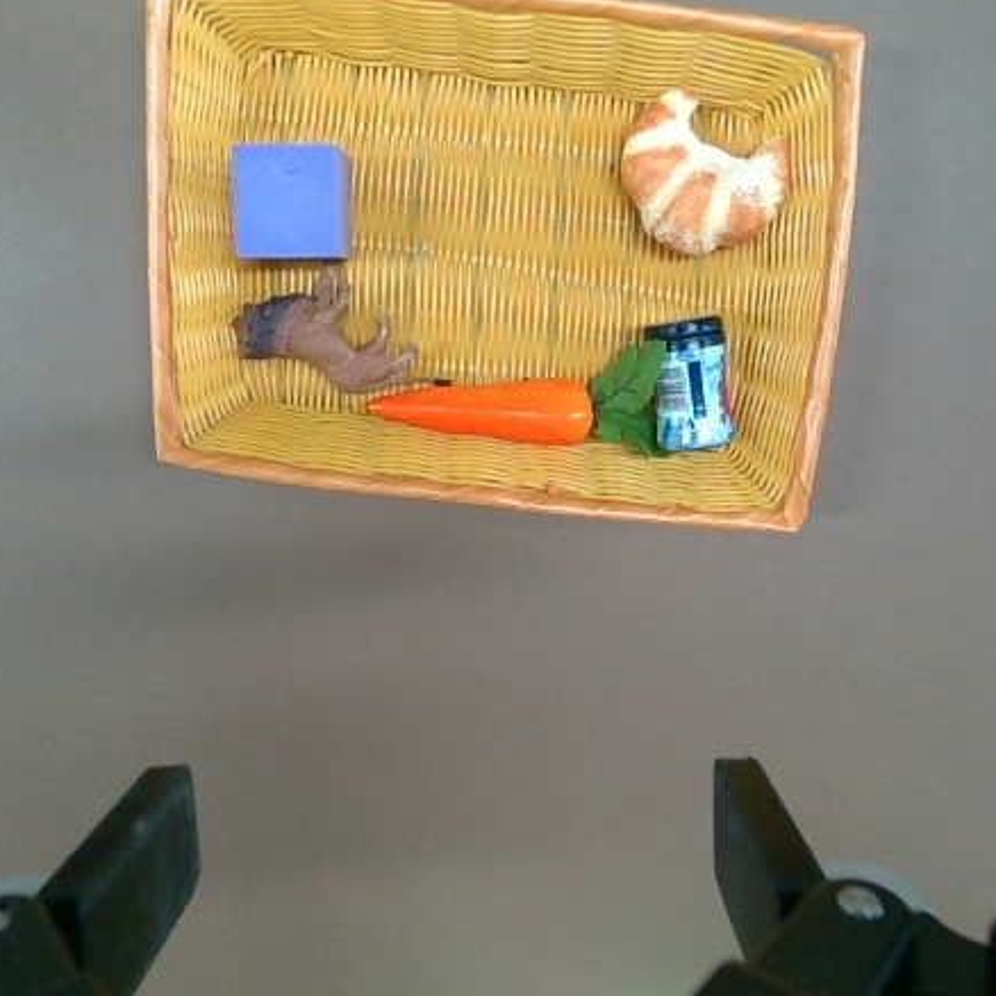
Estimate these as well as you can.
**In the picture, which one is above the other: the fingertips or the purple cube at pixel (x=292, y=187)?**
The purple cube at pixel (x=292, y=187)

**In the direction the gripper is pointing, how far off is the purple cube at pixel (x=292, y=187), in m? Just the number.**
0.352

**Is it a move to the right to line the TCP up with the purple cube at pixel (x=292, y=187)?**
Nope

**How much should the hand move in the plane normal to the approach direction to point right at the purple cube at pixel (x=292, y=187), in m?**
left 0.112 and up 0.170

